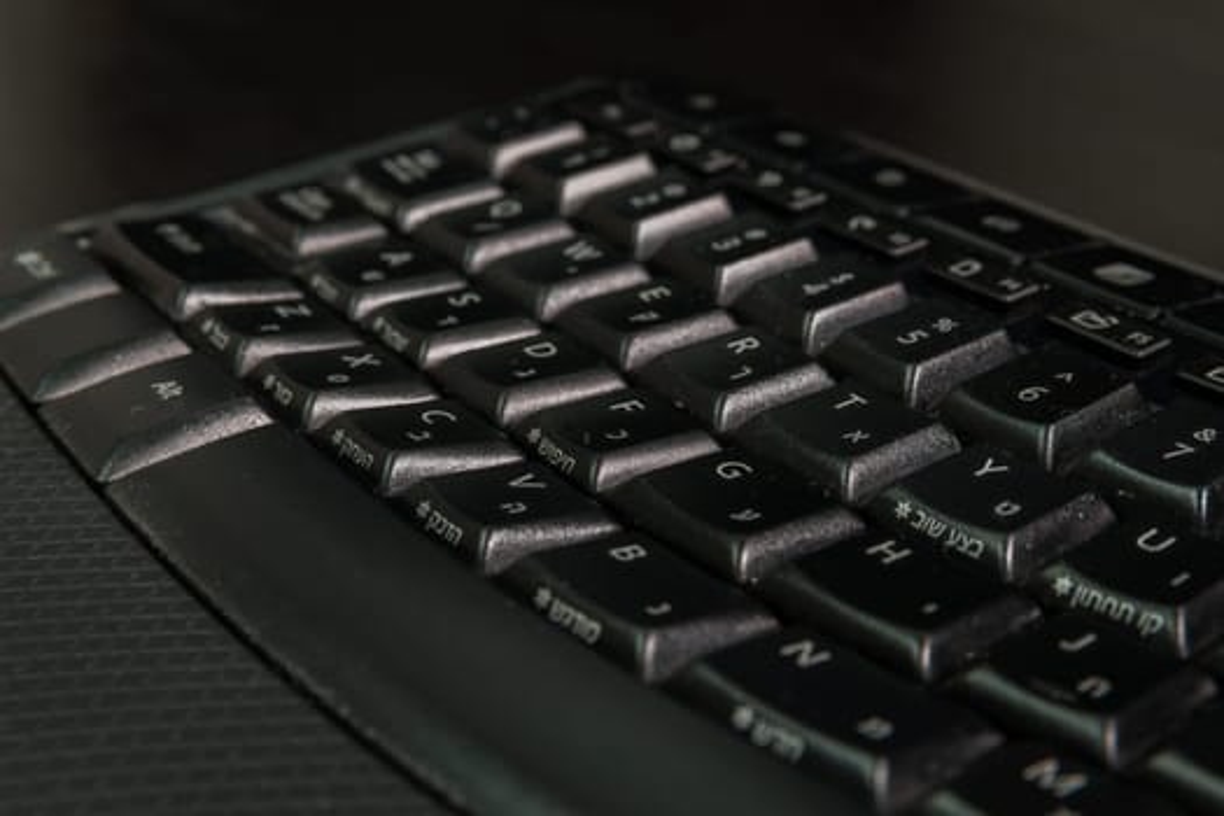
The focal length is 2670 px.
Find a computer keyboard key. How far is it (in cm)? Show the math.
Location: (637, 602)
Edge pixels: (507, 572), (768, 628)
Span in the image = sqrt((768 - 507)^2 + (628 - 572)^2) = 267 px
Physical span ≈ 2.0 cm
Depth = focal length * physical span / span in the image = 2670 * 2.0 / 267 = 20.0 cm
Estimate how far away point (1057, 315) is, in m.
0.232
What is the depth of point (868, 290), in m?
0.235
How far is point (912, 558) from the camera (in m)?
0.202
